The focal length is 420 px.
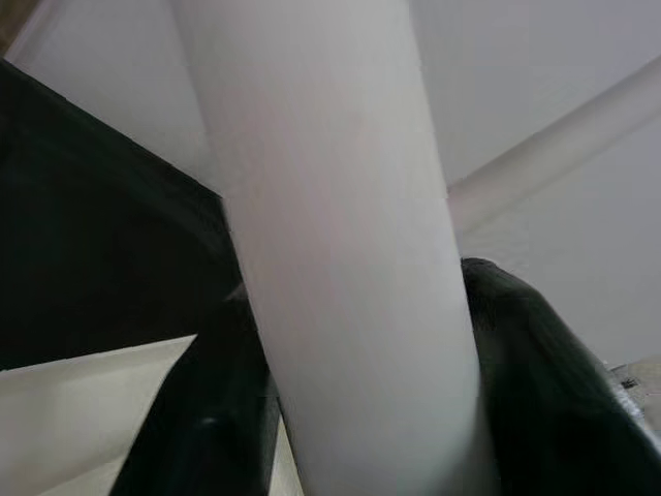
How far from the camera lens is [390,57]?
6.0 centimetres

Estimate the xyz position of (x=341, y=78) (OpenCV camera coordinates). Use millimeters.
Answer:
(1, -23, 57)

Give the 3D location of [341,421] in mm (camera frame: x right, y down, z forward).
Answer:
(1, 25, 60)

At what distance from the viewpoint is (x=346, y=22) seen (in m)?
0.057

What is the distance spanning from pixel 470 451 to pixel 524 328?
0.020m

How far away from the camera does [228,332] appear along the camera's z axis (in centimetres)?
6.6

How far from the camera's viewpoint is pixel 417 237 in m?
0.060

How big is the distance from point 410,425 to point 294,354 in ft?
0.063

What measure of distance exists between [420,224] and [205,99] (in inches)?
1.45

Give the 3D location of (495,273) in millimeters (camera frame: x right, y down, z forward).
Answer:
(28, 5, 74)

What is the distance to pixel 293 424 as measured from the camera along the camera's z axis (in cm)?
6.5

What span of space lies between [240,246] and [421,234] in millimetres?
27

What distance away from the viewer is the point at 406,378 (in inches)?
2.32

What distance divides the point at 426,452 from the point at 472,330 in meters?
0.020

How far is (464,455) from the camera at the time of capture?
0.200ft

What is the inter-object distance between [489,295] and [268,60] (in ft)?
0.161

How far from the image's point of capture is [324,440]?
0.062m

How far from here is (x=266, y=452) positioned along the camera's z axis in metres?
0.061
